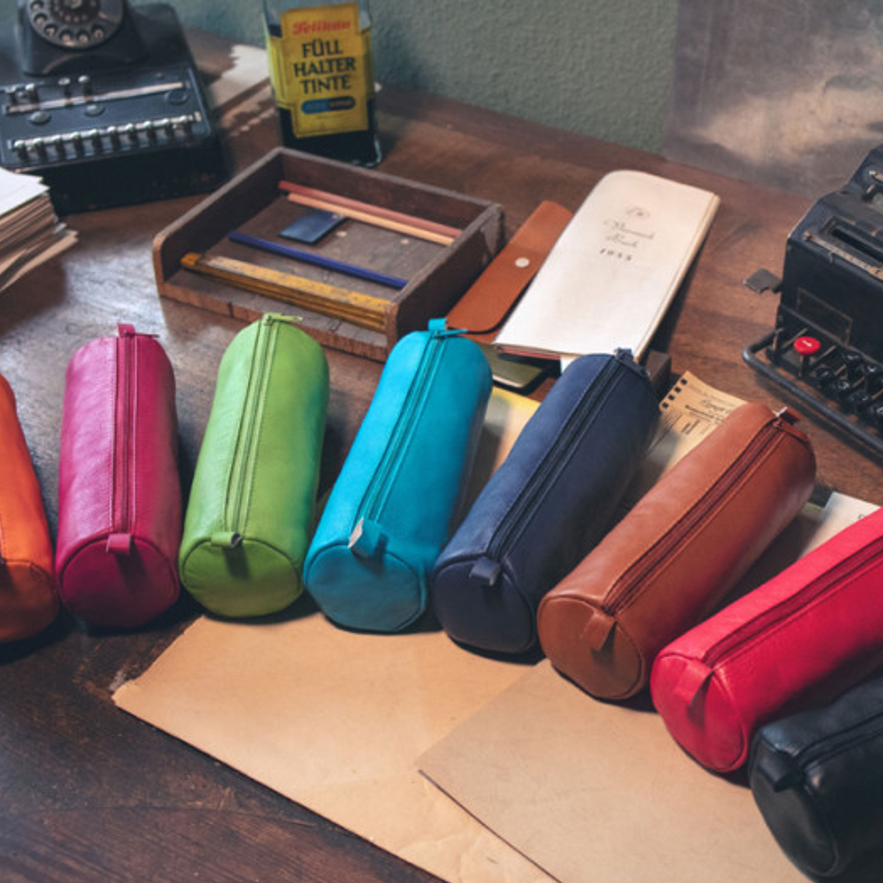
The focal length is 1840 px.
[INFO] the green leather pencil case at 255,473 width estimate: 6.9 cm.
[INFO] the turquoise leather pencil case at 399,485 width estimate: 6.9 cm.
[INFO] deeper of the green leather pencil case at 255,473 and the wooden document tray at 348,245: The wooden document tray.
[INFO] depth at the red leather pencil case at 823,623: 97.1 cm.
